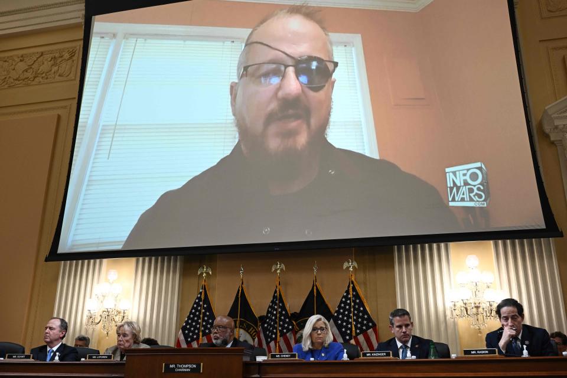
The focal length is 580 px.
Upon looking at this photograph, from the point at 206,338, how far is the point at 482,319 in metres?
2.98

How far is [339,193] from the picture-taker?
640 centimetres

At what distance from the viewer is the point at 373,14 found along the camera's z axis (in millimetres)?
7102

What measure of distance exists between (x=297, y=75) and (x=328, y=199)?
1.58 metres

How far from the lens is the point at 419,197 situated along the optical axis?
6164 mm

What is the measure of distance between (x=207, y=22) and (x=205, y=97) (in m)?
1.05

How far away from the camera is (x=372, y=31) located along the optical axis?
7.03 m

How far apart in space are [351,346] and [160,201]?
9.75ft

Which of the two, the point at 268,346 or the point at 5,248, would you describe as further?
the point at 5,248

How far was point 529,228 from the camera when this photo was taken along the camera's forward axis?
19.0ft

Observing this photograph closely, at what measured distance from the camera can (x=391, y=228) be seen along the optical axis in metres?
6.12

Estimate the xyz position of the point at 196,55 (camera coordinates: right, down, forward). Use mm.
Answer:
(-1109, -1714, 7484)

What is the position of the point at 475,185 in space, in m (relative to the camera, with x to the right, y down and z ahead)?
(1.99, -0.03, 6.07)

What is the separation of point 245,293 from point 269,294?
269 mm

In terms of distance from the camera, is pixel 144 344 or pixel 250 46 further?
pixel 250 46

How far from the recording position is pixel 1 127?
8438mm

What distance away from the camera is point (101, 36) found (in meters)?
7.91

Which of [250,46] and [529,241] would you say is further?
[250,46]

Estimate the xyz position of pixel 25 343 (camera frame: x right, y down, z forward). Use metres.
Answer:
(-3.22, 1.93, 7.29)

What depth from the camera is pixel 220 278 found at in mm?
6957

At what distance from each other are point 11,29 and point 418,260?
22.9 ft
